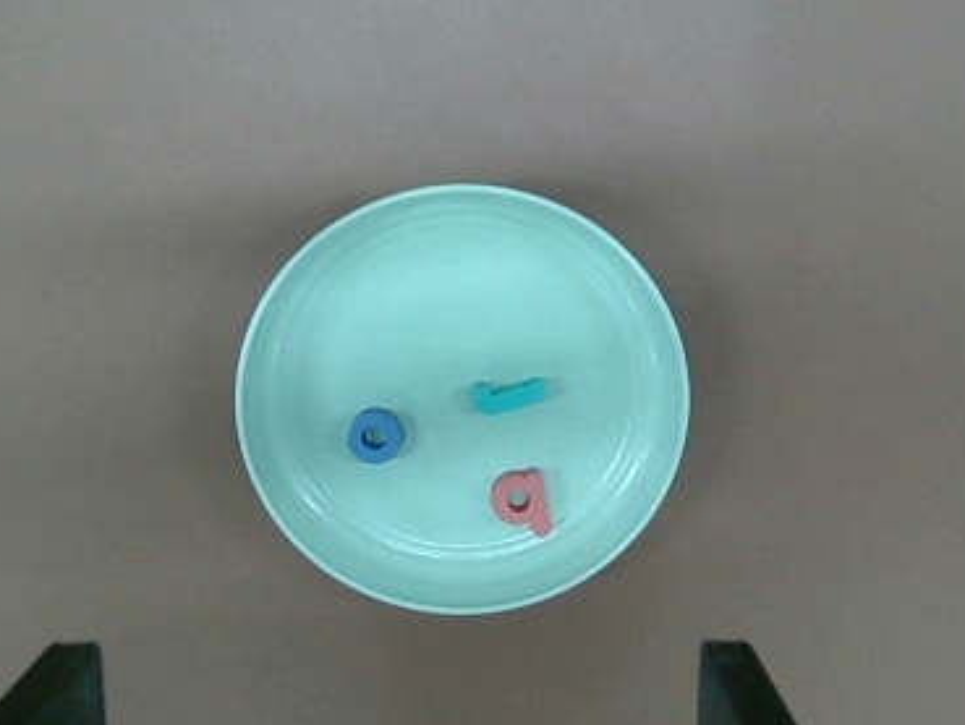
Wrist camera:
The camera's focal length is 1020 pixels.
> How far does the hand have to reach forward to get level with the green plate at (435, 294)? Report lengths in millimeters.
293 mm.
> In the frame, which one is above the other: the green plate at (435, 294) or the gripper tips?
The green plate at (435, 294).
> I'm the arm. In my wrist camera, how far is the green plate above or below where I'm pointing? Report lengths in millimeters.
Up: 31 mm.
